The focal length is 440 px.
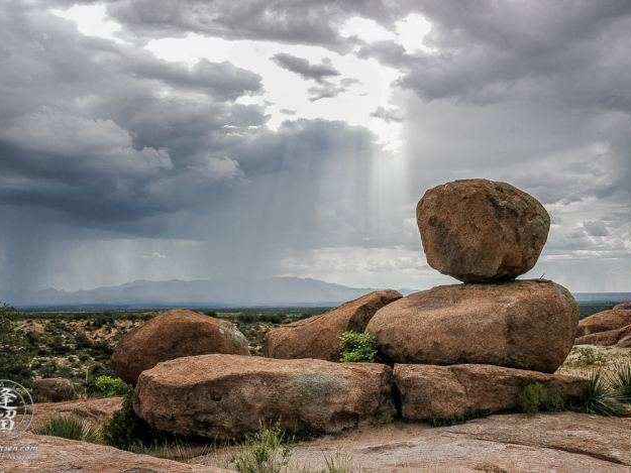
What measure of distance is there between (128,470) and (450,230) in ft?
40.9

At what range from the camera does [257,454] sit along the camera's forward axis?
8662mm

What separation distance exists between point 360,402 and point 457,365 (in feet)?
10.2

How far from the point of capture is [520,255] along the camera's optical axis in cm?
1528

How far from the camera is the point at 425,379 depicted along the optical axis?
12.5 meters

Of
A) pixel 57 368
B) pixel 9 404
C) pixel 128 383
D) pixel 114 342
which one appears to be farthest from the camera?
pixel 114 342

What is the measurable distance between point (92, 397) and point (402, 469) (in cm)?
1723

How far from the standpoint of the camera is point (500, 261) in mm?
15038

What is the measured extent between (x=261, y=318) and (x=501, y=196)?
56665 millimetres

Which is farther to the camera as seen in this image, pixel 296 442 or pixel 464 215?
pixel 464 215

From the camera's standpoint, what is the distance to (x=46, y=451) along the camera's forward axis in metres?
6.89

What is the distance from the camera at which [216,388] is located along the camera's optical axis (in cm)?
1201

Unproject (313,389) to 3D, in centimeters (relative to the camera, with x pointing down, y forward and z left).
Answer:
(427, 1228, 6)

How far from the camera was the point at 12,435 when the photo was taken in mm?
7836

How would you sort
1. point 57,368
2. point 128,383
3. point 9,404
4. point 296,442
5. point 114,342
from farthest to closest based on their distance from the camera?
1. point 114,342
2. point 57,368
3. point 128,383
4. point 9,404
5. point 296,442

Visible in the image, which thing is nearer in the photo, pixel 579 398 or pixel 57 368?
pixel 579 398

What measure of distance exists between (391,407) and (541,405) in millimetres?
4099

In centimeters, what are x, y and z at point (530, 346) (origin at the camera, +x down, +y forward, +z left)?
(336, 1363, -655)

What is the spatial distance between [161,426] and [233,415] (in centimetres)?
212

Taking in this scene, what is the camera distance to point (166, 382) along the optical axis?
12.1 meters

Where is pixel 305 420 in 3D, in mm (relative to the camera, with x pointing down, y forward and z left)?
(5065, 12167, 281)

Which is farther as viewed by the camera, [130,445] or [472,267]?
[472,267]

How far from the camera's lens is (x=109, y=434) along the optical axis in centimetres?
1271
